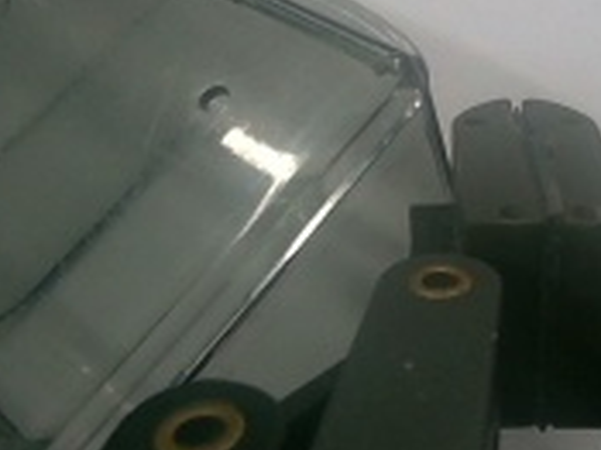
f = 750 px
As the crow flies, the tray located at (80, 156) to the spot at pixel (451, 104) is 8.6 centimeters.
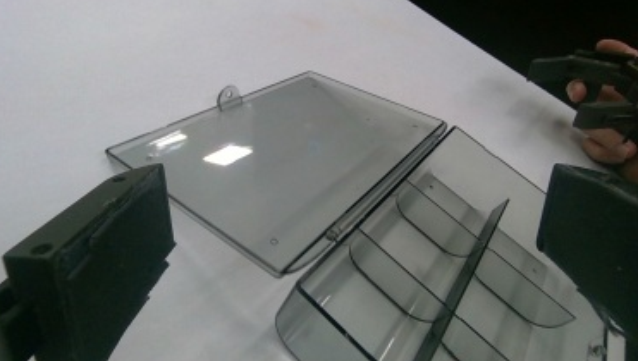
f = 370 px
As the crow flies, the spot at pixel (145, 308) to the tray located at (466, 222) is 21.4 centimeters.
